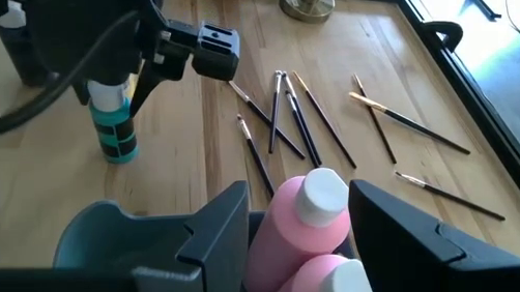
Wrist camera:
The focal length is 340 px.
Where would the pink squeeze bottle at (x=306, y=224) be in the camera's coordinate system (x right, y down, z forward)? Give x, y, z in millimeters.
(18, 50, 188)
